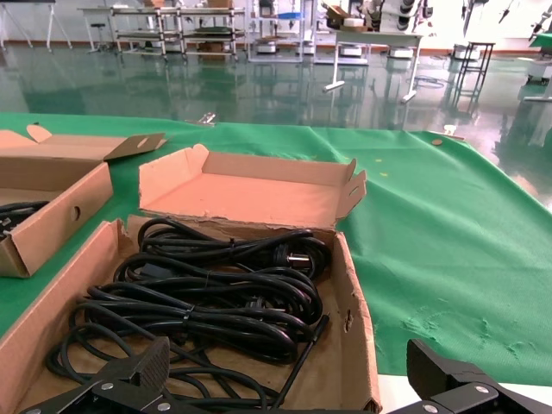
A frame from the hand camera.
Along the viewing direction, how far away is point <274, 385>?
24.8 cm or so.
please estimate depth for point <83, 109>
The depth is 290.2 cm.
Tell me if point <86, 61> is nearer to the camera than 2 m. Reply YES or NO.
NO
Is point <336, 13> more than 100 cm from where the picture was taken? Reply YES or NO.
YES
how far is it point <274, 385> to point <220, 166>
Close to 36.8 cm.
